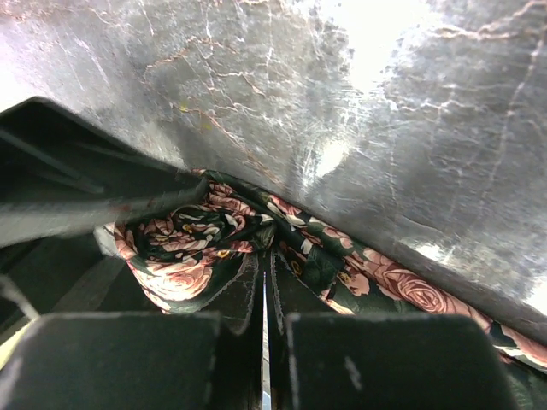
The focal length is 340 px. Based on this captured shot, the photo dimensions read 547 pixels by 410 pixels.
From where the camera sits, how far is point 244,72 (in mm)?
98

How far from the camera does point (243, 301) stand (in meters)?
0.083

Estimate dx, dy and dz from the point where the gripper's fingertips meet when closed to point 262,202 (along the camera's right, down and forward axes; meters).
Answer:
(-0.002, -0.022, -0.017)

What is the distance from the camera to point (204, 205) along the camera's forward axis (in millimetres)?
139

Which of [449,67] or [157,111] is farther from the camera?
[157,111]

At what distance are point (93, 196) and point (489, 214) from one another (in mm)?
121

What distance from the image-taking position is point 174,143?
0.498 ft

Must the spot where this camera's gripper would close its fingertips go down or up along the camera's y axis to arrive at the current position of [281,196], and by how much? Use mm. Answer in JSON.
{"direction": "up", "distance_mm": 24}

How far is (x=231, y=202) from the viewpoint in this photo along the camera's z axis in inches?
5.40

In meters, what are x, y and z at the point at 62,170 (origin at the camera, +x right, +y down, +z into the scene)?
(-0.076, -0.013, 0.120)

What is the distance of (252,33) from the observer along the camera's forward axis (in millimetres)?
87

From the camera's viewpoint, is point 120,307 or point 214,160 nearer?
point 214,160

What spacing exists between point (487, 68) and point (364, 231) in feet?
0.198

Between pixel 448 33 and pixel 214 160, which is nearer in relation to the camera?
pixel 448 33

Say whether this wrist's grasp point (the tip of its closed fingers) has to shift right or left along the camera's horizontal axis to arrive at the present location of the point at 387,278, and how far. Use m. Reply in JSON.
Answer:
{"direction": "right", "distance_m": 0.041}

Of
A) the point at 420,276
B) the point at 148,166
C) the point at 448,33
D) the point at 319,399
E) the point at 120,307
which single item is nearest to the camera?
the point at 319,399

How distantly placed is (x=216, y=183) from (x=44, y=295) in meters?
0.111

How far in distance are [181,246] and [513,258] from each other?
10.6 centimetres

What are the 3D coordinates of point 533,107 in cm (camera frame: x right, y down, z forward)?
(4.7, -1.8, 6.0)

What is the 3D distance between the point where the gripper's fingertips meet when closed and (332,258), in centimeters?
3.7

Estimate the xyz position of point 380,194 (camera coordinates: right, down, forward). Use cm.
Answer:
(3.1, -0.3, 9.5)

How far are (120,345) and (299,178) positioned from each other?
0.288ft

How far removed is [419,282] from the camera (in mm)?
107

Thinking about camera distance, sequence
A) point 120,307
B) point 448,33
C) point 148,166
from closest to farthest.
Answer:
point 448,33 < point 148,166 < point 120,307

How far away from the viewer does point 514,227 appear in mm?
76

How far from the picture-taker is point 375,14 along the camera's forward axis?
0.066m

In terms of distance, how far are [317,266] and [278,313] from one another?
0.050 m
